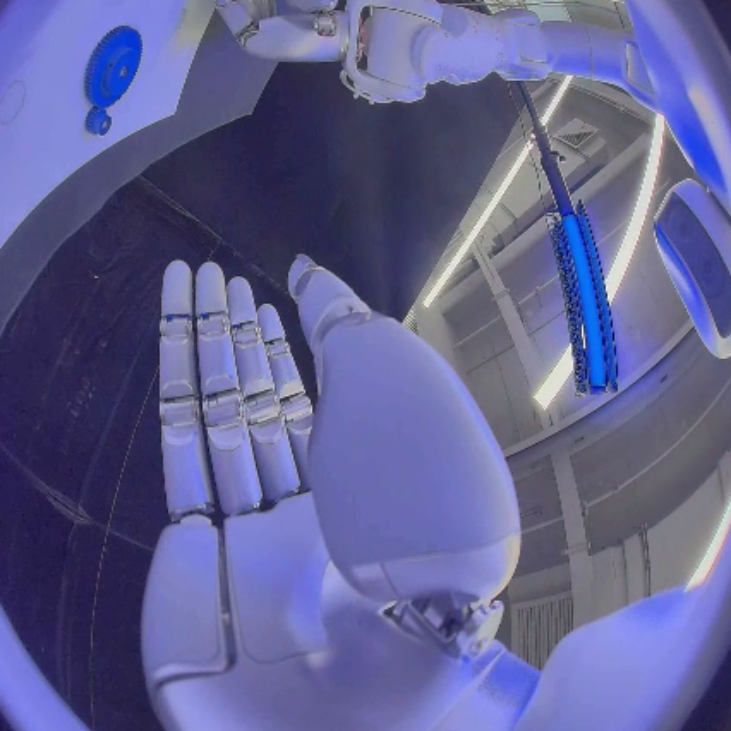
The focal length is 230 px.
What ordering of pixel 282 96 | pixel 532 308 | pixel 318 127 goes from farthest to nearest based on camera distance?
pixel 532 308, pixel 318 127, pixel 282 96

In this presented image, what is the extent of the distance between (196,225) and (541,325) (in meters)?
3.138

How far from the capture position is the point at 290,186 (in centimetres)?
69.1

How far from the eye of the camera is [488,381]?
8.586 feet

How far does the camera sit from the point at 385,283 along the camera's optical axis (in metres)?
1.150

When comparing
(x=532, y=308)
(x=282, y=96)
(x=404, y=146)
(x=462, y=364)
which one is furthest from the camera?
(x=462, y=364)

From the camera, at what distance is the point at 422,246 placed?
1080mm

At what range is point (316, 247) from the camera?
89.4cm

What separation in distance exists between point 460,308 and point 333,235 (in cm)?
249.4

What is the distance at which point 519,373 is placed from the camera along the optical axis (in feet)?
7.672

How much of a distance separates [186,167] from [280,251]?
44.1cm

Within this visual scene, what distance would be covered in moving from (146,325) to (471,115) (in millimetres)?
1342

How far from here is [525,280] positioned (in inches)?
95.23

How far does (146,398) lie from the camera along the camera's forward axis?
0.438m

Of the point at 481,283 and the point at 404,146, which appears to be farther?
the point at 481,283

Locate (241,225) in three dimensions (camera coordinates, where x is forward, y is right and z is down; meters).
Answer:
(0.699, -0.446, -0.406)

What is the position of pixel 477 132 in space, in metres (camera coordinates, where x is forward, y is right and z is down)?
(0.768, 0.529, -0.820)

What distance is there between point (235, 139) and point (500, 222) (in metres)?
3.309

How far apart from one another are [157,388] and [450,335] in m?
3.121

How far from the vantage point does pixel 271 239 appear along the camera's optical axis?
78.8cm

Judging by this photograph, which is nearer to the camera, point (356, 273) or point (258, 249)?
point (258, 249)

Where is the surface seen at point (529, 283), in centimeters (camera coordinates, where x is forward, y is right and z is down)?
(238.8, 202.5, -76.4)

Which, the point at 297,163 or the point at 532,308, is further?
the point at 532,308
